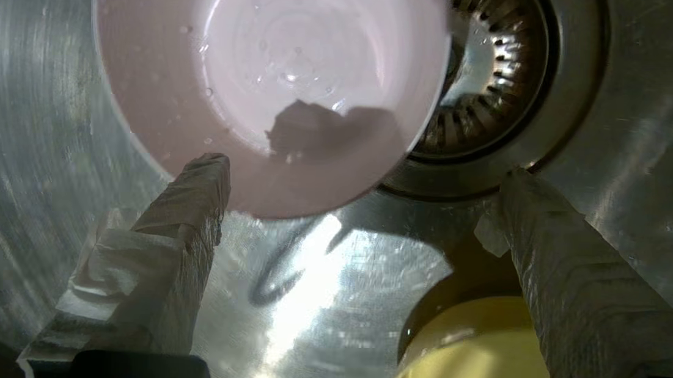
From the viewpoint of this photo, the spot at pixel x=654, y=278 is 170 millimetres away.
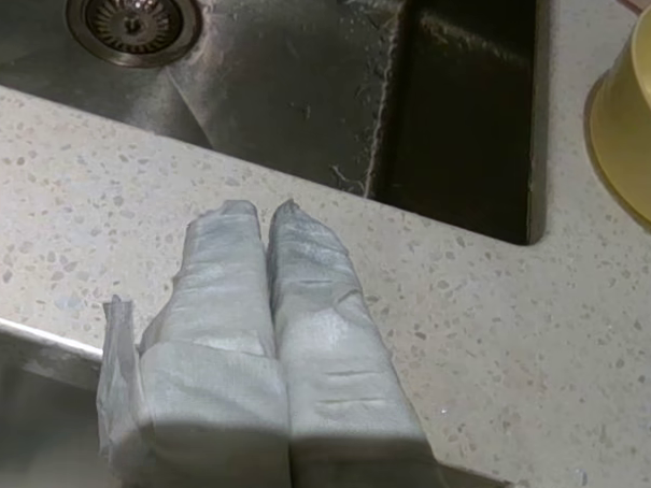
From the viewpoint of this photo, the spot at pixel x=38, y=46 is 546 millimetres away.
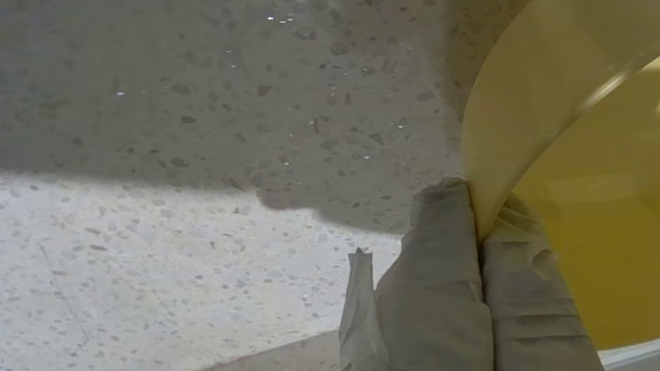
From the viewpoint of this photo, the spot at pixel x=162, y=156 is 173 millimetres away.
